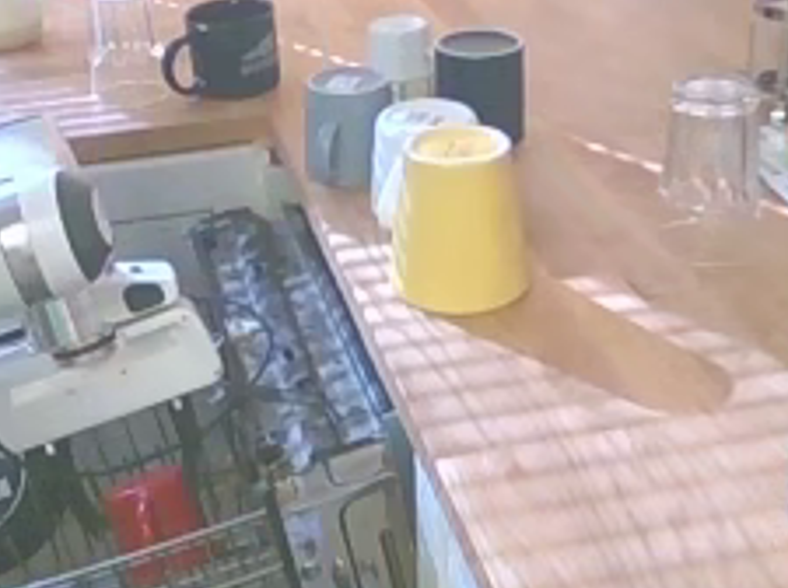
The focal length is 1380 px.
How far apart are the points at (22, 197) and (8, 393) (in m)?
0.209
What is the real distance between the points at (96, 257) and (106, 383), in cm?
16.2
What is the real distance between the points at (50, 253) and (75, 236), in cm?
2.1
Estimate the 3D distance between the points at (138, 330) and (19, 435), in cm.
12.8
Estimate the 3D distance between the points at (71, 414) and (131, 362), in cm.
6.4
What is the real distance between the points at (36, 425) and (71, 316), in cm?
10.4
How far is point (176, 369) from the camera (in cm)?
111.6
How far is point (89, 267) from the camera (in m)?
0.990
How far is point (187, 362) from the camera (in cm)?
111.7
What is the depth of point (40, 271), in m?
0.974
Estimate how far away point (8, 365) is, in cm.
109.7
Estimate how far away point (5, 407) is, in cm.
110.2
